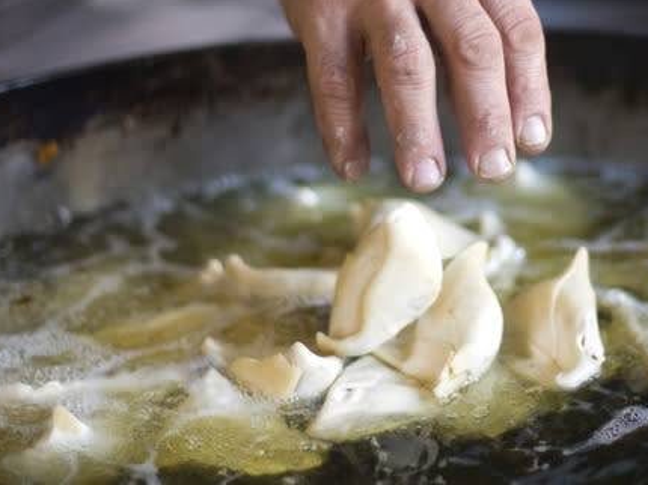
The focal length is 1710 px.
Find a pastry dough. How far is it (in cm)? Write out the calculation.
Pixel: (452, 329)
Edges: (425, 383), (487, 246)
Size in the image = √((487 − 425)² + (383 − 246)²) = 150 px
True size ≈ 6.3 cm
Distance = focal length × true size / size in the image = 1710 × 6.3 / 150 = 71.8 cm
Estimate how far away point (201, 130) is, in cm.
91.2
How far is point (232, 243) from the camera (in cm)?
85.6
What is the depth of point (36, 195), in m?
0.863
